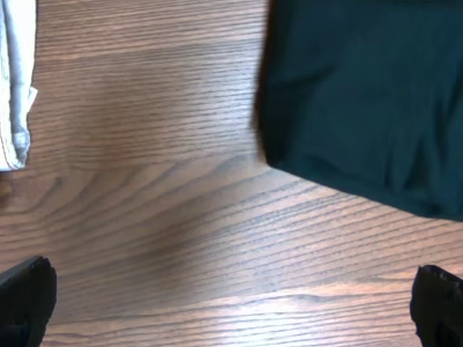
The gripper needs to line up with the black garment located at [433, 100]; what side-to-side move does that take?

right by 160 millimeters

if the hand moves 500 millimeters straight ahead, does it still fall short of the black garment located at [433, 100]
Answer yes or no.

no

